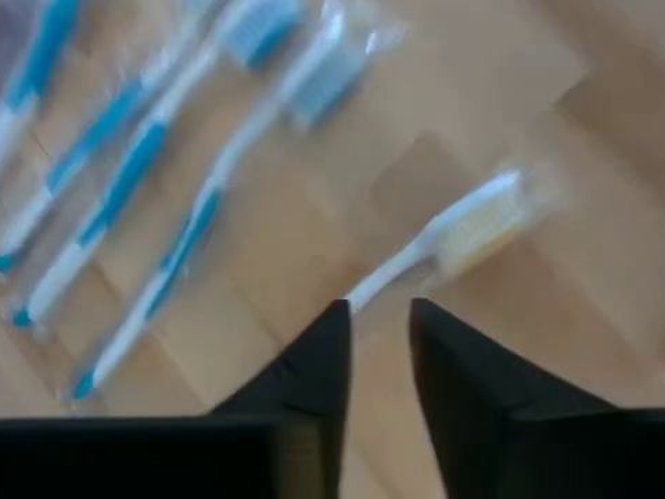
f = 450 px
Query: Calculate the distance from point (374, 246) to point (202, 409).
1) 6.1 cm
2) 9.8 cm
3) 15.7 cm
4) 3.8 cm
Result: 2)
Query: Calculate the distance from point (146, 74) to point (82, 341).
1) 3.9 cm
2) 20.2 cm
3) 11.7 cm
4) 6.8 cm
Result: 3)
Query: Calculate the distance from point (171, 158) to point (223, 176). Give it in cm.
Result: 2.4 cm
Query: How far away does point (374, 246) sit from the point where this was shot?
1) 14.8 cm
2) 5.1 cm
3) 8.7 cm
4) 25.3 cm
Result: 1)
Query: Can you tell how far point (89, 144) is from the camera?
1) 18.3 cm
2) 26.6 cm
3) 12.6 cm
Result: 1)
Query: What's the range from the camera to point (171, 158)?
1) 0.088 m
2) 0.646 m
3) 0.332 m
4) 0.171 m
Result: 4)
